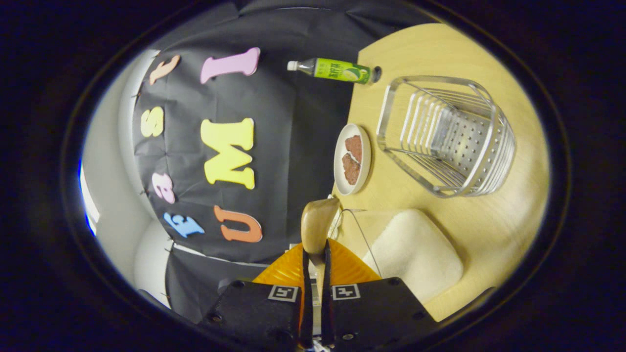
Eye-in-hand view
pixel (x=311, y=104) or pixel (x=236, y=203) nearer camera: pixel (x=311, y=104)
pixel (x=320, y=250) or pixel (x=356, y=80) nearer camera: pixel (x=320, y=250)
pixel (x=338, y=175) or pixel (x=348, y=284) nearer camera: pixel (x=348, y=284)
camera-to-pixel (x=186, y=171) distance: 0.69m
estimated 3D distance, pixel (x=311, y=104) to pixel (x=338, y=175): 0.34m
